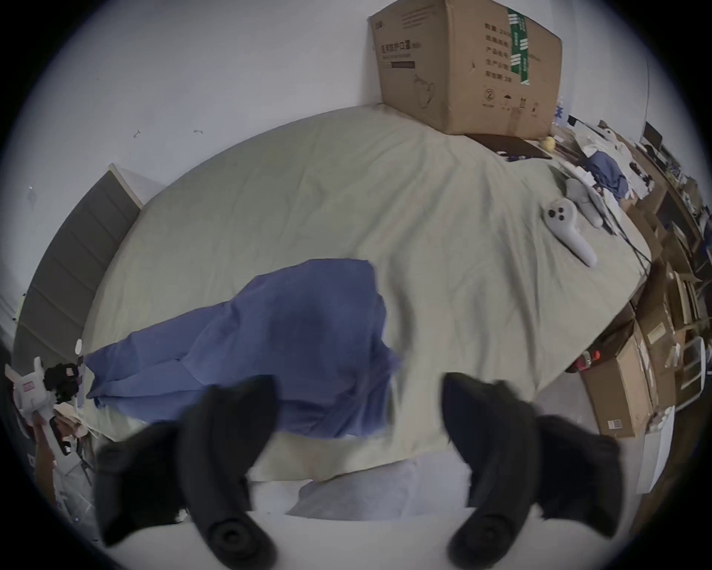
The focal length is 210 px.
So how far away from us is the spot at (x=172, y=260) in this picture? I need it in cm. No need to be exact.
Maybe 34 cm.
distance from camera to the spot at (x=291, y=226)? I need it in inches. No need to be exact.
Close to 12 in.
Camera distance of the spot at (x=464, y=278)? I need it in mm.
226 mm, roughly.
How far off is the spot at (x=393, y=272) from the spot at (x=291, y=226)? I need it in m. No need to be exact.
About 0.18 m, straight-line.
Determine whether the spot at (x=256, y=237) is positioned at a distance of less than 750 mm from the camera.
yes
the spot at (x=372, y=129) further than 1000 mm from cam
no
